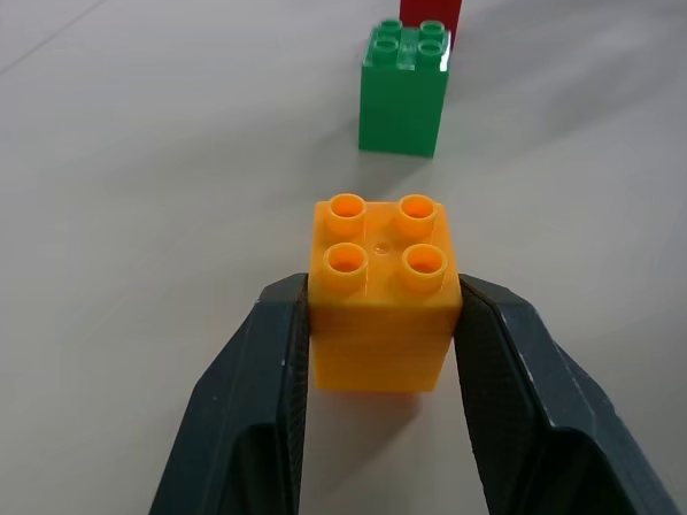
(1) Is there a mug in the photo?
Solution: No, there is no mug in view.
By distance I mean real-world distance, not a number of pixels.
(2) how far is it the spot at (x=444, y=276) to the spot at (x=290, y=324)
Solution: 3 centimeters
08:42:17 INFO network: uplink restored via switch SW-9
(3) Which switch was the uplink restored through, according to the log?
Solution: SW-9
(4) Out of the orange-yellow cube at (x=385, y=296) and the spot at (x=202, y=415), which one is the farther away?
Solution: the orange-yellow cube at (x=385, y=296)
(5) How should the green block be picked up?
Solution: Grip it by opposite flat sides.
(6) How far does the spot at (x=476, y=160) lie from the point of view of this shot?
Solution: 19 centimeters
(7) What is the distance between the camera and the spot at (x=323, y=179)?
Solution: 18 centimeters
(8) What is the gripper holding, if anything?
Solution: It is holding an orange toy block with four round studs on top.
